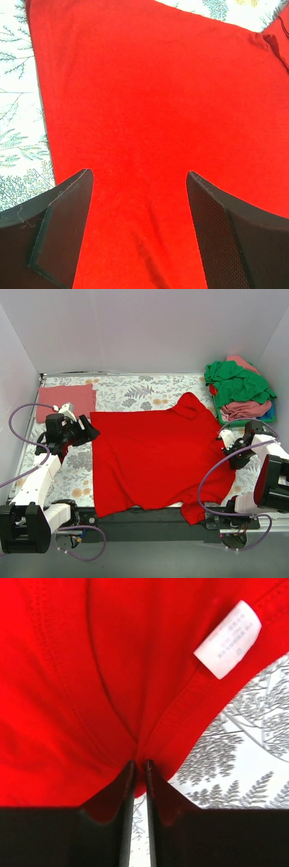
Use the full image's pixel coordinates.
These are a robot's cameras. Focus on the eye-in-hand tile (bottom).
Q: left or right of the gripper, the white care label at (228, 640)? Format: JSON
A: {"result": "right"}
